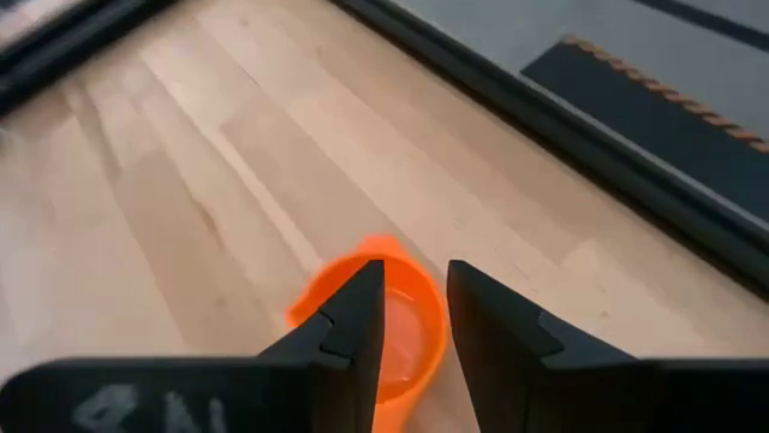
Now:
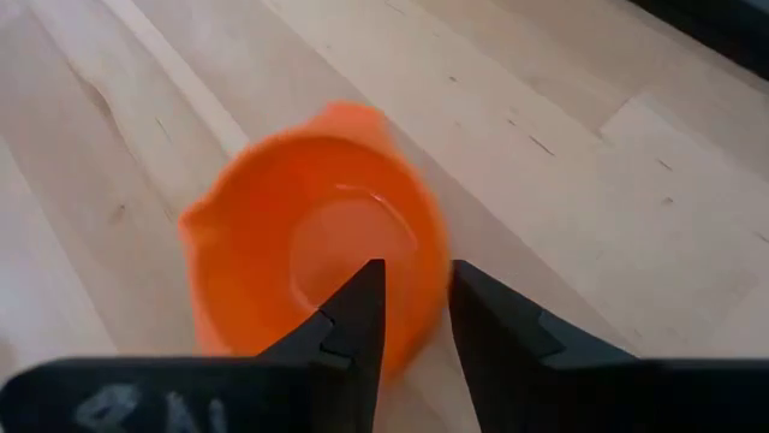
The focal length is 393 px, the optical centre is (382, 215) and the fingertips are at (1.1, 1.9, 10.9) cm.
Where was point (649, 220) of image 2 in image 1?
[593, 327]
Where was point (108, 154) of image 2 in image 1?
[214, 259]
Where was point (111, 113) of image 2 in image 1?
[216, 229]
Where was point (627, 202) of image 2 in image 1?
[578, 314]
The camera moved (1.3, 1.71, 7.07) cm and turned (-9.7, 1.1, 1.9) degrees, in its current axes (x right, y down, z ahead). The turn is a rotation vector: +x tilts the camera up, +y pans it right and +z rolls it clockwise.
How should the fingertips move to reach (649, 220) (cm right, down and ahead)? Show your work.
Match in image 1: (593, 327)
Lens distortion: small
Corrected for the turn = (593, 327) rotated by (9.7, -1.1, -1.9) degrees = (579, 250)
Shift in x = 579 - 649 = -70 px
Pixels from centre = 579 - 382 = 197 px
Depth = (focal length * move right - pixels from centre * move ahead) / shift = (393 * 1.3 - 197 * 7.07) / (-70) = (510.9 - 1392.79) / (-70) = -881.89 / (-70) = 12.6 cm
Right of the camera = (x - centre x) * depth / focal length = (649 - 382) * 12.6 / 393 = 8.6 cm
Down from the camera = (y - centre y) * depth / focal length = (220 - 215) * 12.6 / 393 = 0.2 cm
From the fingertips = (right, down, depth) - fingertips = (8.6, 0.2, 12.6) - (1.1, 1.9, 10.9) = (7.5, -1.7, 1.7) cm
Between the fingers? no
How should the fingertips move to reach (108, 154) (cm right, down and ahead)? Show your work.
Match in image 1: (214, 259)
Lens distortion: small
Corrected for the turn = (214, 259) rotated by (9.7, -1.1, -1.9) degrees = (206, 198)
Shift in x = 206 - 108 = 98 px
Pixels from centre = 206 - 382 = -176 px
Depth = (focal length * move right - pixels from centre * move ahead) / shift = (393 * 1.3 - (-176) * 7.07) / 98 = (510.9 - (-1244.32)) / 98 = 1755.22 / 98 = 17.9 cm
Right of the camera = (x - centre x) * depth / focal length = (108 - 382) * 17.9 / 393 = -12.5 cm
Down from the camera = (y - centre y) * depth / focal length = (154 - 215) * 17.9 / 393 = -2.8 cm
From the fingertips = (right, down, depth) - fingertips = (-12.5, -2.8, 17.9) - (1.1, 1.9, 10.9) = (-13.6, -4.7, 7.0) cm
Between the fingers? no
